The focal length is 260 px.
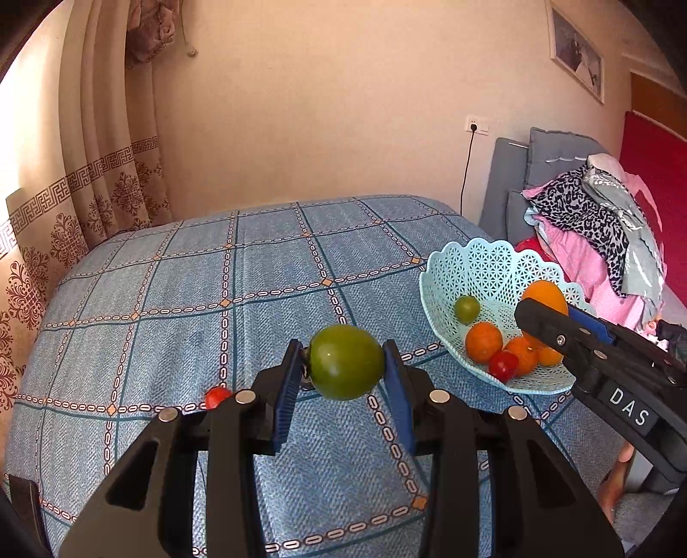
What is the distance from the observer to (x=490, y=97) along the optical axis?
1.007 metres

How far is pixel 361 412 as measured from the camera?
0.654 ft

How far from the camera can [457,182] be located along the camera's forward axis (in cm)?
130.0

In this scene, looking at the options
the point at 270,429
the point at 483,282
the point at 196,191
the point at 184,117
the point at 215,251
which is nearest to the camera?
the point at 270,429

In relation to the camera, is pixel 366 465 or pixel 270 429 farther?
pixel 366 465

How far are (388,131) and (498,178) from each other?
726mm

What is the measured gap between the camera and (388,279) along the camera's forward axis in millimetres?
331

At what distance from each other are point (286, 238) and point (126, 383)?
1.026 feet

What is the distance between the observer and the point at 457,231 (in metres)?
0.433

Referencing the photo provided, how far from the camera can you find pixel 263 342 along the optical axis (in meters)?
0.252

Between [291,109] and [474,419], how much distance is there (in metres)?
1.145

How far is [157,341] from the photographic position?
233 mm

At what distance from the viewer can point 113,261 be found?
34.2cm

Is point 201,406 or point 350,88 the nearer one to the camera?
point 201,406

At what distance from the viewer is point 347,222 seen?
1.501 feet

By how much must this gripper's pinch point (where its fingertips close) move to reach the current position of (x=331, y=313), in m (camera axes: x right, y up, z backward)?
(-0.009, 0.001, -0.157)

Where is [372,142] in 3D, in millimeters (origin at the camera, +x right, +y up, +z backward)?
(145, 631, -1073)

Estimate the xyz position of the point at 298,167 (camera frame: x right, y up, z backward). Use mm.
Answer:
(-182, 499, -1062)

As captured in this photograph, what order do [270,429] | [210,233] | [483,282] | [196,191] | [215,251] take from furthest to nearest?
1. [196,191]
2. [210,233]
3. [215,251]
4. [483,282]
5. [270,429]

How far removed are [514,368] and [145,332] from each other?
0.378 metres

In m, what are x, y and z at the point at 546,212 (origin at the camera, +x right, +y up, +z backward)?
(1.087, 0.367, -1.046)

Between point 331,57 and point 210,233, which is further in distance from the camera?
point 331,57

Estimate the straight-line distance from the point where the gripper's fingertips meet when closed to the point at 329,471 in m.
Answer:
0.108

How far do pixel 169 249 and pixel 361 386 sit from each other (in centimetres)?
41.0

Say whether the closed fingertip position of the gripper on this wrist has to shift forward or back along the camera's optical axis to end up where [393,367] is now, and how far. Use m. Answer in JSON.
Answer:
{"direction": "back", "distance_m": 0.031}

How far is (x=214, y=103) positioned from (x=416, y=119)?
900 millimetres

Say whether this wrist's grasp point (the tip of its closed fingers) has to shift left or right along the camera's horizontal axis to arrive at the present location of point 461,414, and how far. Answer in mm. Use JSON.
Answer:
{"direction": "right", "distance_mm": 37}
